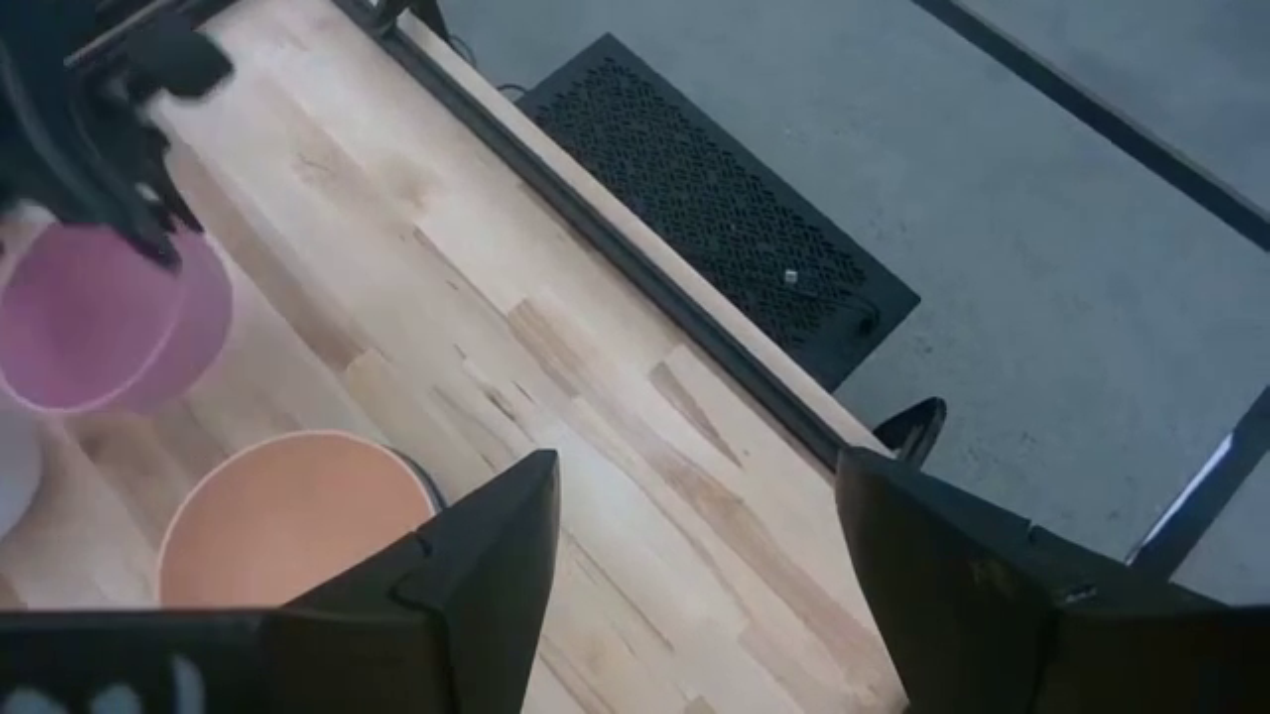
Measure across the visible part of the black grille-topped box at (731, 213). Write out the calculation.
True size ≈ 59.6 cm
Edge pixels: (567, 63), (876, 346)
Size in the image = sqrt((876 - 567)^2 + (346 - 63)^2) = 419 px
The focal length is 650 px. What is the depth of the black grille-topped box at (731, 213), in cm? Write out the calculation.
Distance from the camera = focal length * true size / size in the image = 650 * 59.6 / 419 = 92.5 cm
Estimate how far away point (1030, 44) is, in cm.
172.5
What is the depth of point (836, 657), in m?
0.459
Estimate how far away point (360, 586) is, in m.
0.062
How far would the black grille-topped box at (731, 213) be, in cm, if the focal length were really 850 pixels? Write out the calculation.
Distance from the camera = focal length * true size / size in the image = 850 * 59.6 / 419 = 120.9 cm
